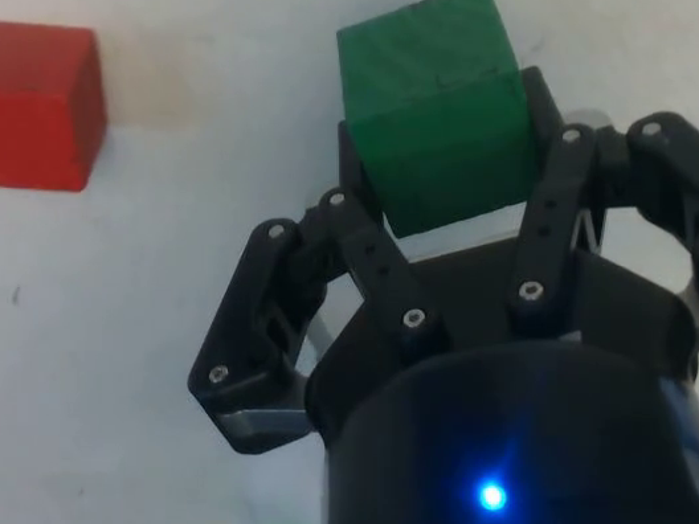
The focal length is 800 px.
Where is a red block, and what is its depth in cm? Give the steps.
Location: (21, 105)
Edges: (13, 186), (24, 24)
Apparent size = sqrt((24 - 13)**2 + (186 - 24)**2) = 162 px
Physical size ~ 6.5 cm
Depth = focal length * physical size / apparent size = 800 * 6.5 / 162 = 32.1 cm
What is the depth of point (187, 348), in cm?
47.3
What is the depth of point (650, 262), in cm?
41.8
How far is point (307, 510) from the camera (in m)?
0.60
